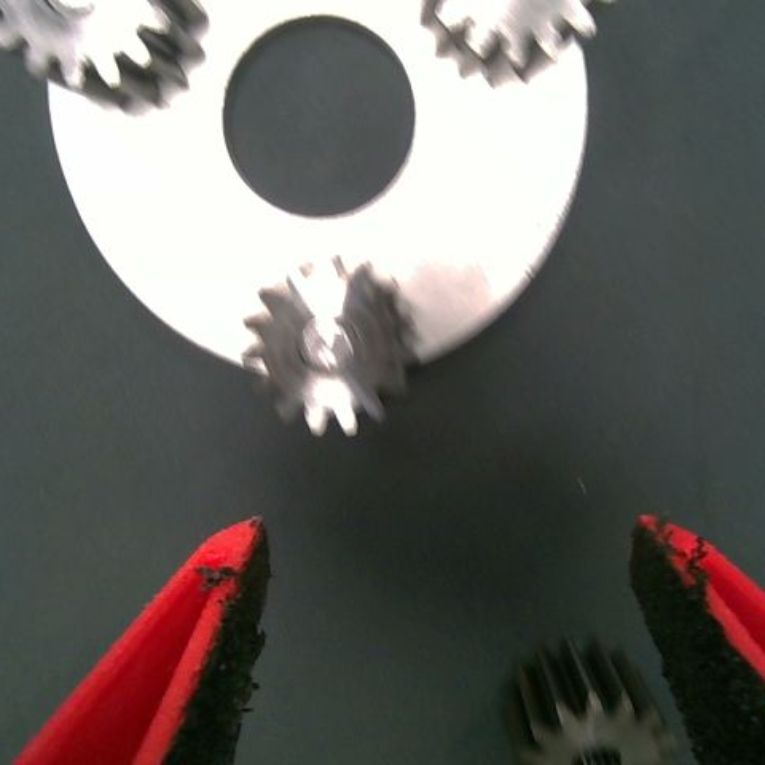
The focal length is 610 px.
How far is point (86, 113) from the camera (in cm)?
15.3
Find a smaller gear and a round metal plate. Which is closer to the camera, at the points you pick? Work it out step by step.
Smaller gear: at (333, 333), depth ≈ 14.0 cm
Round metal plate: at (464, 227), depth ≈ 16.4 cm
Compare the depths: 14.0 < 16.4
Closer: smaller gear
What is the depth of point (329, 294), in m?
0.141
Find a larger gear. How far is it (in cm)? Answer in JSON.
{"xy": [121, 51], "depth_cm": 12.8}
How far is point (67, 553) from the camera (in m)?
0.193
